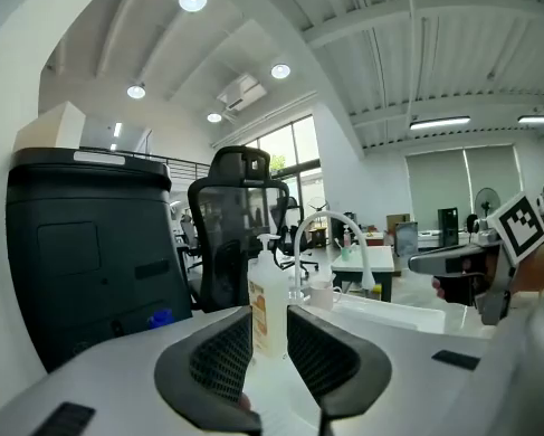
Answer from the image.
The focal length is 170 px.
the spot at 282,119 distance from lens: 5.72 m
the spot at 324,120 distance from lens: 4.95 m
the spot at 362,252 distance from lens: 0.35 m
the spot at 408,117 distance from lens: 2.36 m
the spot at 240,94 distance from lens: 4.58 m
